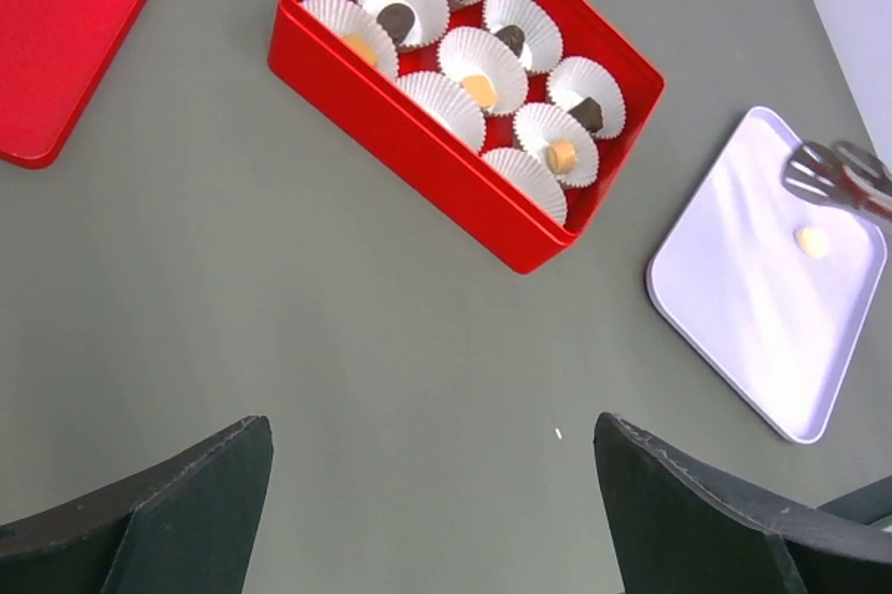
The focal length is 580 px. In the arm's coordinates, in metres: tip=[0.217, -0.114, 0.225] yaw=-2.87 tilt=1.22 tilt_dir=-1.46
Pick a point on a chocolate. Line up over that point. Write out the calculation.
Chocolate: at (479, 92)
Going straight down, the gripper lands at: (297, 490)
Offset right in the image ≈ 0.115 m
Offset up in the image ≈ 0.304 m
Image right, in the arm's axes = (cos(yaw), sin(yaw)) = (cos(-2.87), sin(-2.87)) = (-0.963, -0.268)
Image up, in the arm's axes = (-sin(yaw), cos(yaw)) = (0.268, -0.963)
Move = offset right · image right + offset up · image up = 0.115 · (-0.963, -0.268) + 0.304 · (0.268, -0.963) = (-0.029, -0.324) m
New position = tip + move = (0.217, -0.114) + (-0.029, -0.324) = (0.188, -0.438) m
Length of the move = √((-0.029)² + (-0.324)²) = 0.325 m
Lined up before moving (within 0.02 m)? 0.325 ≥ 0.02, so no
